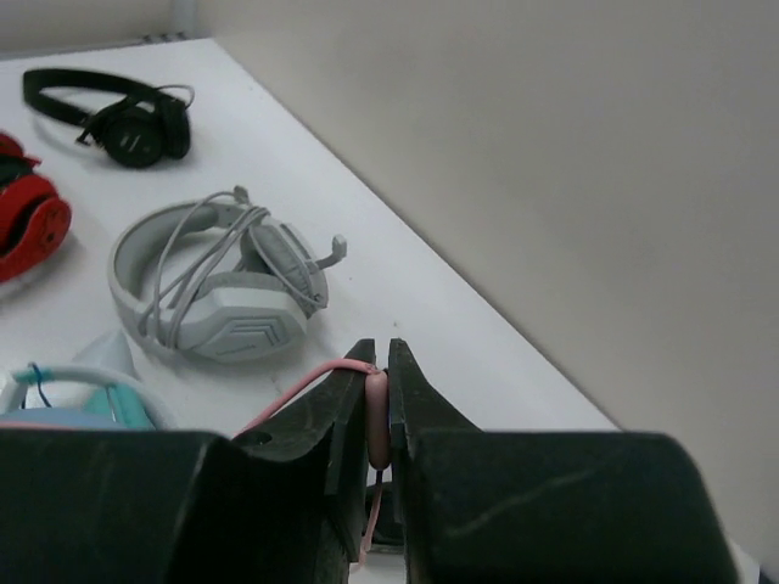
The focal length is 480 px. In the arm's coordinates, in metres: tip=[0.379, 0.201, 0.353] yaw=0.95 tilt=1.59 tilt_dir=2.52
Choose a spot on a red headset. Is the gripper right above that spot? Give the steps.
Red headset: pixel (33, 213)
Where the gripper would land: (243, 562)
Gap right in the image ≈ -0.243 m
Gap up in the image ≈ 0.235 m
Image right, in the arm's axes = (cos(yaw), sin(yaw)) = (cos(0.95), sin(0.95)) = (0.582, 0.813)
Image up, in the arm's axes = (-sin(yaw), cos(yaw)) = (-0.813, 0.582)
Move = gap right × image right + gap up × image up = -0.243 × (0.582, 0.813) + 0.235 × (-0.813, 0.582) = (-0.332, -0.061) m
New position = tip + move = (0.379, 0.201) + (-0.332, -0.061) = (0.047, 0.140) m
Distance to move = √((-0.332)² + (-0.061)²) = 0.338 m
Lined up (within 0.02 m)? 0.338 ≥ 0.02, so no
